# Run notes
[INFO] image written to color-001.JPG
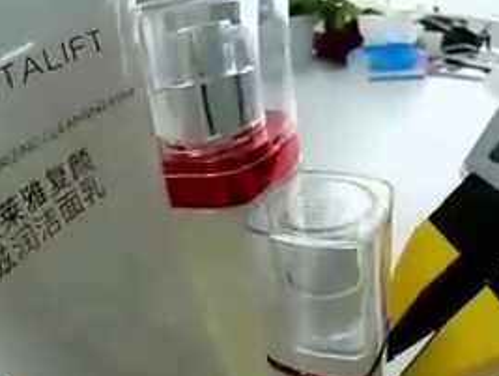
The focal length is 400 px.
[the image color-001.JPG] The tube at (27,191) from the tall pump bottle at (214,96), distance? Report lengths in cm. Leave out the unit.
4.7
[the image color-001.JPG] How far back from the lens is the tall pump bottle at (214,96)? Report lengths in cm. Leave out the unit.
8.7
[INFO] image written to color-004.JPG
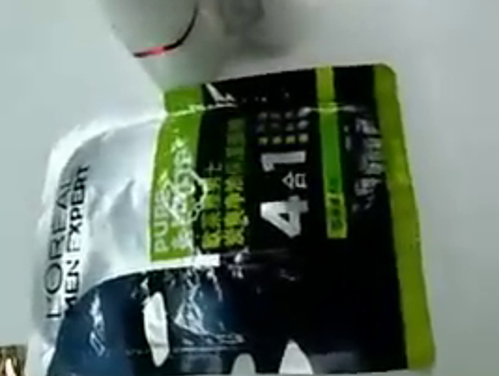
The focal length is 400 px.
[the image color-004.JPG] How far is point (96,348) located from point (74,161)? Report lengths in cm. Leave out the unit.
8.6
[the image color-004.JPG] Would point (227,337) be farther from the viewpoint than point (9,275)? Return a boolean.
False
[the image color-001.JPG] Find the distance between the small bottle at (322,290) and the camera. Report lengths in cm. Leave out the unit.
7.5
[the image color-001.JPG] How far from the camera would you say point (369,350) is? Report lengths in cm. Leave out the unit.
7.9
